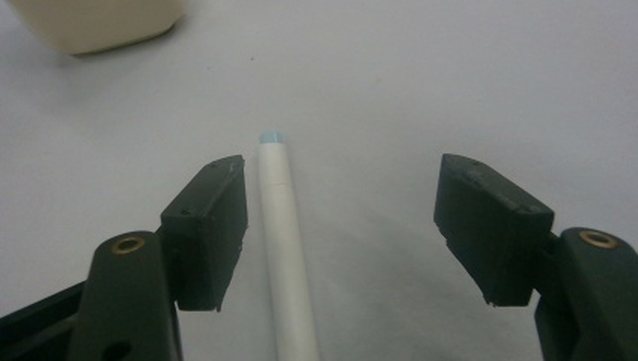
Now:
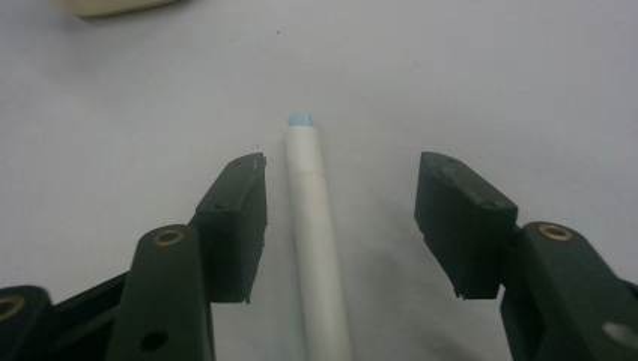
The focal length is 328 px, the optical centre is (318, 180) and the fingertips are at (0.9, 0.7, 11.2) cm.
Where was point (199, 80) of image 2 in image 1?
[181, 106]
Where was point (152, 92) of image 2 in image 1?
[138, 119]
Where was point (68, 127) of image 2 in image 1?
[61, 154]
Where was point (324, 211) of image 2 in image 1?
[291, 221]
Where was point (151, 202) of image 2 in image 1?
[136, 220]
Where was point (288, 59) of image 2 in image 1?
[261, 82]
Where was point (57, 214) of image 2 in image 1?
[52, 235]
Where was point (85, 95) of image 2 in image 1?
[77, 125]
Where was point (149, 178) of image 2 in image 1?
[135, 197]
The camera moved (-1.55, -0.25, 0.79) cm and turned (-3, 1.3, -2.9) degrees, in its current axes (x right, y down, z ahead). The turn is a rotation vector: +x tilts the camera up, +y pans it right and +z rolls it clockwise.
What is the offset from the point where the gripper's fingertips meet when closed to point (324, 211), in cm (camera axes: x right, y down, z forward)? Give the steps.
Same point in image 1: (291, 221)
Lens distortion: small
Corrected for the turn = (291, 221) rotated by (3, -1.3, 2.9) degrees = (282, 202)
Shift in x = 282 - 324 = -42 px
Pixels from centre = 282 - 318 = -36 px
Depth = (focal length × move right - pixels from centre × move ahead) / shift = (328 × (-1.55) - (-36) × 0.79) / (-42) = (-508.4 - (-28.44)) / (-42) = -479.96 / (-42) = 11.4 cm
Right of the camera = (x - centre x) × depth / focal length = (324 - 318) × 11.4 / 328 = 0.2 cm
Down from the camera = (y - centre y) × depth / focal length = (211 - 180) × 11.4 / 328 = 1.1 cm
From the fingertips = (right, down, depth) - fingertips = (0.2, 1.1, 11.4) - (0.9, 0.7, 11.2) = (-0.7, 0.4, 0.2) cm
Between the fingers? yes
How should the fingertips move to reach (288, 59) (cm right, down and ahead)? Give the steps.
Same point in image 1: (261, 82)
Lens distortion: small
Corrected for the turn = (261, 82) rotated by (3, -1.3, 2.9) degrees = (258, 60)
Shift in x = 258 - 288 = -30 px
Pixels from centre = 258 - 318 = -60 px
Depth = (focal length × move right - pixels from centre × move ahead) / shift = (328 × (-1.55) - (-60) × 0.79) / (-30) = (-508.4 - (-47.4)) / (-30) = -461 / (-30) = 15.4 cm
Right of the camera = (x - centre x) × depth / focal length = (288 - 318) × 15.4 / 328 = -1.4 cm
Down from the camera = (y - centre y) × depth / focal length = (59 - 180) × 15.4 / 328 = -5.7 cm
From the fingertips = (right, down, depth) - fingertips = (-1.4, -5.7, 15.4) - (0.9, 0.7, 11.2) = (-2.3, -6.4, 4.2) cm
Between the fingers? no
